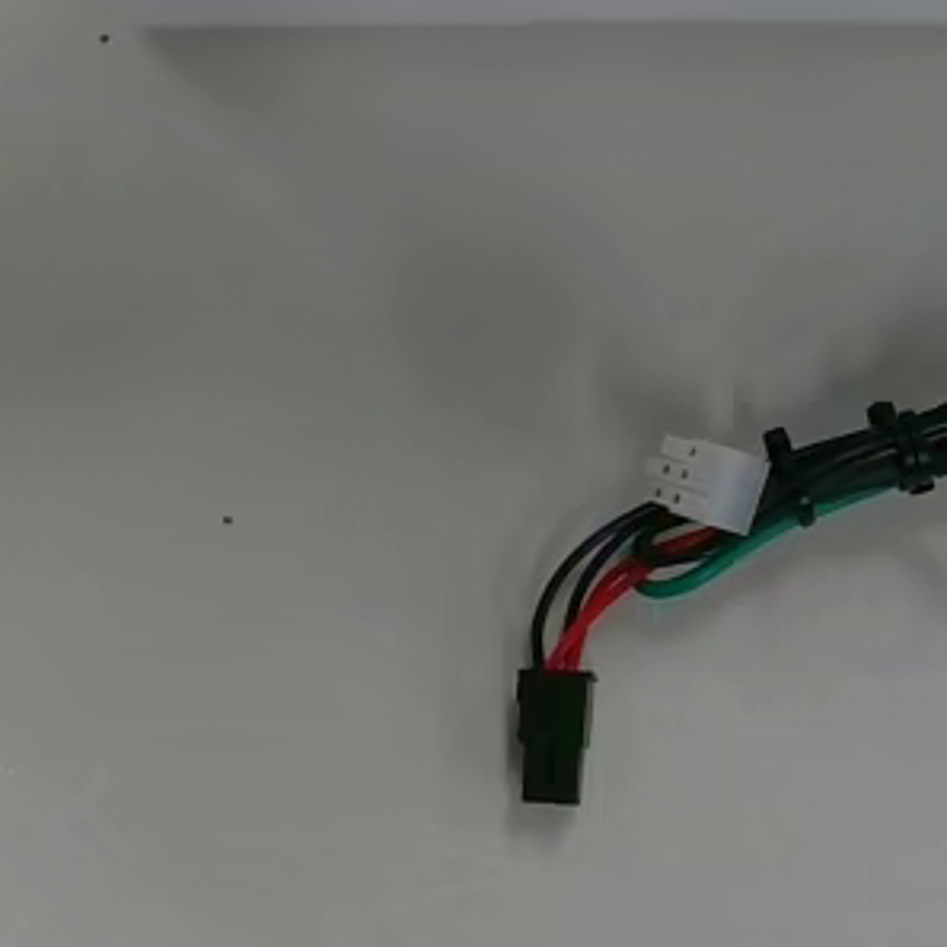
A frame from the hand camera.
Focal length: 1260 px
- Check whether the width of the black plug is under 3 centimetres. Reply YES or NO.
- YES.
